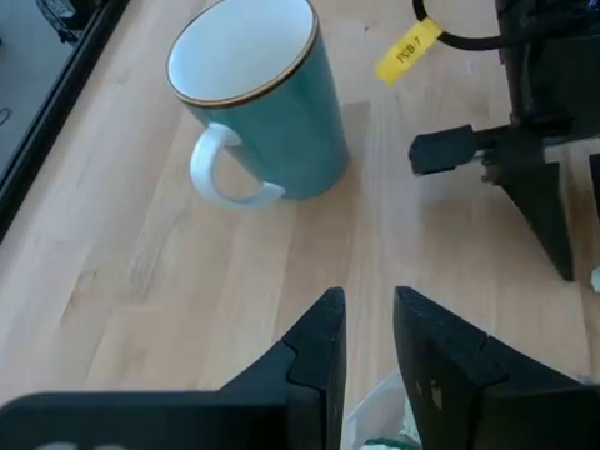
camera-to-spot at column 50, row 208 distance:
412 mm
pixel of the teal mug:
column 264, row 105
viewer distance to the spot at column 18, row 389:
323 mm
